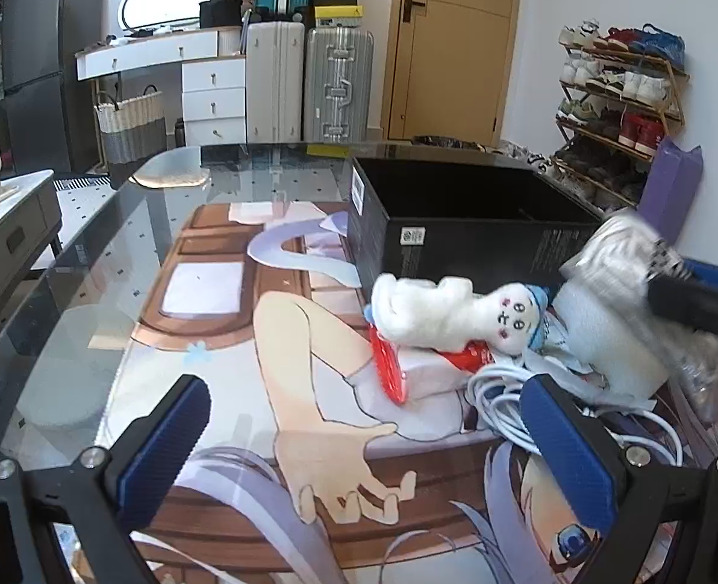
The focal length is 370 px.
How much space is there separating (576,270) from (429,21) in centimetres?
250.0

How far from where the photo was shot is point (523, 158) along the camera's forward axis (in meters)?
1.950

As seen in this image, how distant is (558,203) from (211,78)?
1.848 m

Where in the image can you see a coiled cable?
(502, 399)

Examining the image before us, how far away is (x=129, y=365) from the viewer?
0.593 feet

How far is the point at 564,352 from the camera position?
0.195 metres

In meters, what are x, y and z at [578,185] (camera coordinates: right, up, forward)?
(1.136, 0.534, 1.616)

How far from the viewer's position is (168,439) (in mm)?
80

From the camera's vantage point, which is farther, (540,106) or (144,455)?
(540,106)

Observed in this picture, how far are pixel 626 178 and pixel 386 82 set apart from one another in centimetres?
159.1

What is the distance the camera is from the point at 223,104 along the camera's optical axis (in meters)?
1.628

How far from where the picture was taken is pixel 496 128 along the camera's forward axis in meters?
2.447

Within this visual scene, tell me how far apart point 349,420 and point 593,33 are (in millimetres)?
1949

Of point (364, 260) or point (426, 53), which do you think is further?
point (426, 53)

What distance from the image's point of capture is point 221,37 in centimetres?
142.7

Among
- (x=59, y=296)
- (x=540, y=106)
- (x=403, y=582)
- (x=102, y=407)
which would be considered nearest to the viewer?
(x=403, y=582)

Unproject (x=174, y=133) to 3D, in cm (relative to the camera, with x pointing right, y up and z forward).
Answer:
(-102.0, 85.4, 172.1)

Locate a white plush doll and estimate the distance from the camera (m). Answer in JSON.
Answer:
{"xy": [447, 312], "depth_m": 0.171}

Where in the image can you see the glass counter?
(86,303)

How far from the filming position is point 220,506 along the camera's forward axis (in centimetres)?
12.7
